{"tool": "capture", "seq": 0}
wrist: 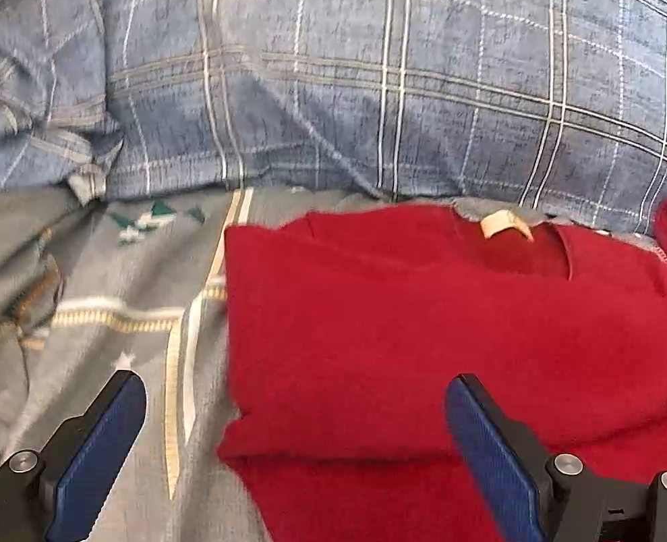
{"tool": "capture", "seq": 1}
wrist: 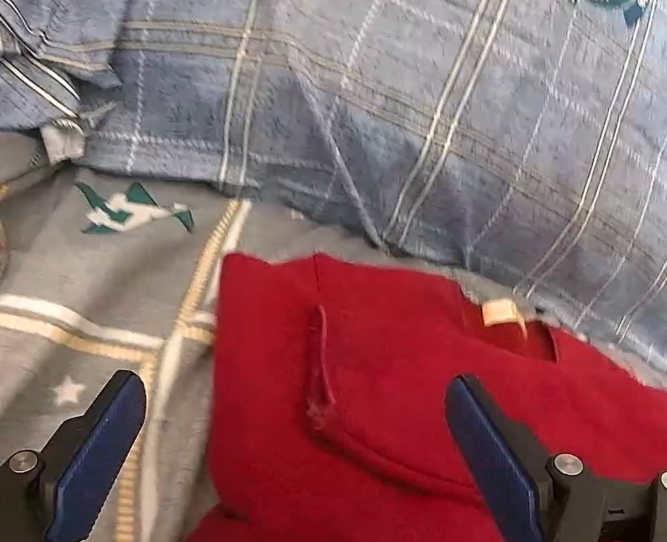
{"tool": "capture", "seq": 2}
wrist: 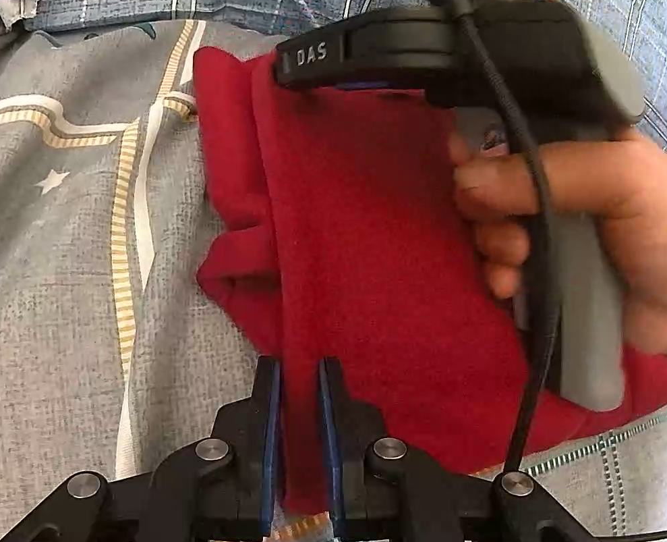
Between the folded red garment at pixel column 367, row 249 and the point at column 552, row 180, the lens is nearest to the point at column 552, row 180.
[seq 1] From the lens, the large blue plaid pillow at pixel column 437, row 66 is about 0.27 meters away.
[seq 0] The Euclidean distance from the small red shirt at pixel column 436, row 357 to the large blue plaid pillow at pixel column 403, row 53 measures 0.24 meters.
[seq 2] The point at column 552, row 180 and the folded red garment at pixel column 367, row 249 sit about 0.07 meters from each other.
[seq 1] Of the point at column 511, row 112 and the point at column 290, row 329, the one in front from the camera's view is the point at column 290, row 329.
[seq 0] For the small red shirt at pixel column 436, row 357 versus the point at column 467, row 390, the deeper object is the small red shirt at pixel column 436, row 357.
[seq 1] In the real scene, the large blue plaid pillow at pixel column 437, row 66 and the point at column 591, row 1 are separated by 0.17 meters, point to point.
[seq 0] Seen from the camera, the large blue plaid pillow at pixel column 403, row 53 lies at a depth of 0.30 meters.
